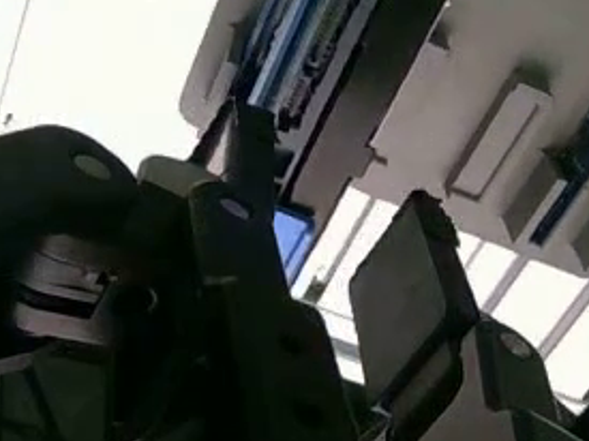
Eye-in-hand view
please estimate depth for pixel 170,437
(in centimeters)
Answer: ~8.5 cm
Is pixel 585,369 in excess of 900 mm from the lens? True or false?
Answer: false
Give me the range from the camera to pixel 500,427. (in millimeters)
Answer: ~104 mm
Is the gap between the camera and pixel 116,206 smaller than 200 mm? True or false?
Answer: true
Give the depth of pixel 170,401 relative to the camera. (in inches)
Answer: ~3.6 in
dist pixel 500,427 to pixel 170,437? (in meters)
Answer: ~0.043 m
